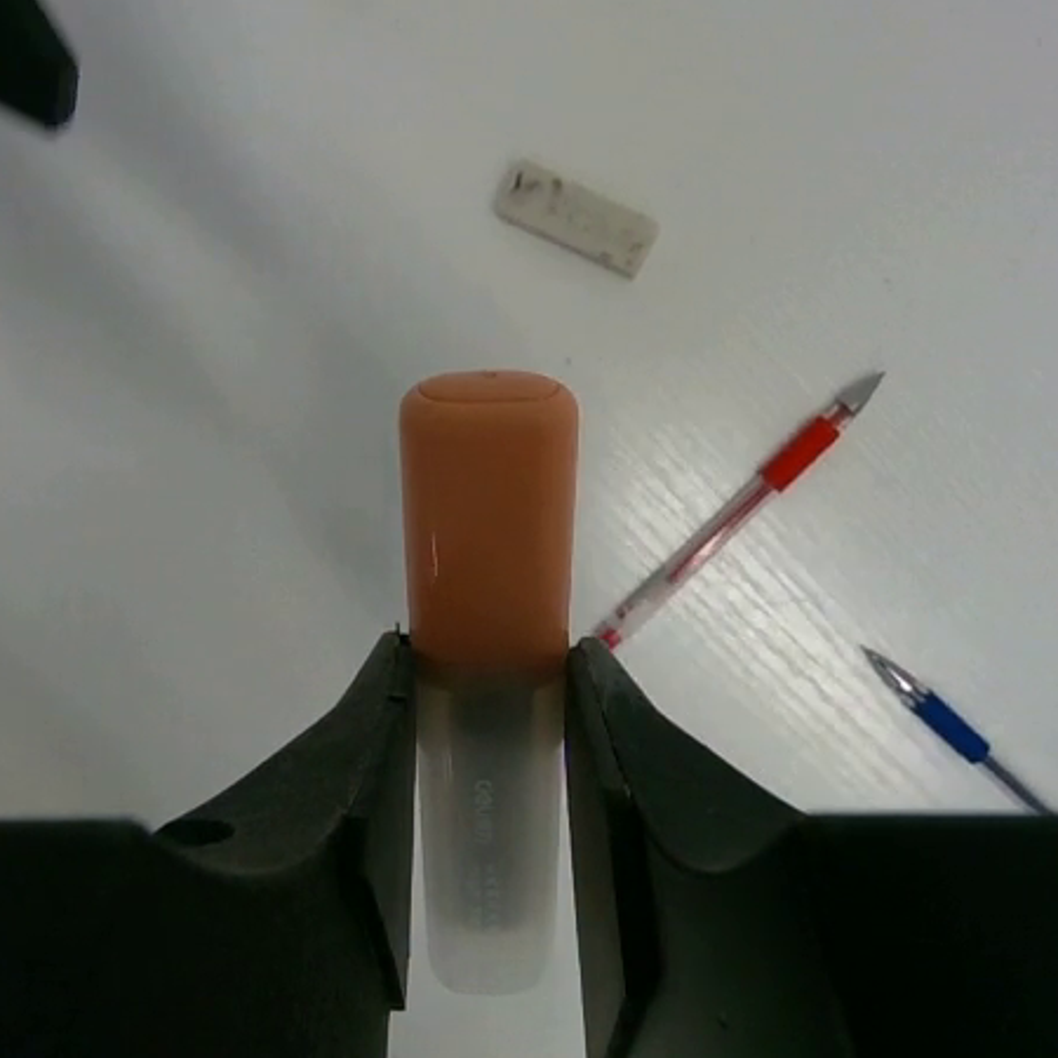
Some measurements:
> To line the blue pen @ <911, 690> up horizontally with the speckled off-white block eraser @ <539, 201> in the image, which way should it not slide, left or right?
right
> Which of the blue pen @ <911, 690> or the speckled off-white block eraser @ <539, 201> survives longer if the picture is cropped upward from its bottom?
the speckled off-white block eraser
